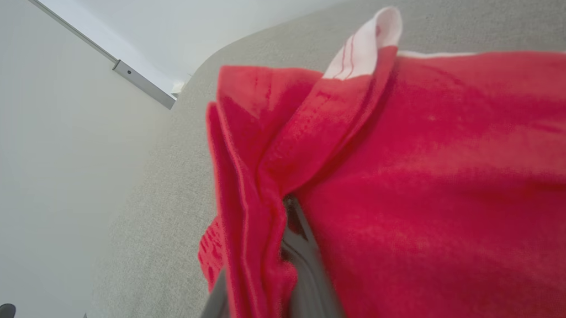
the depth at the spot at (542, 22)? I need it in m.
approx. 0.14 m
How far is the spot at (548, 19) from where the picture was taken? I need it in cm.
approx. 14 cm
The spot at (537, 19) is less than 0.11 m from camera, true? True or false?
false
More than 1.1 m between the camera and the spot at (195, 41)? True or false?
false
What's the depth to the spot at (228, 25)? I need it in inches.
approx. 21 in
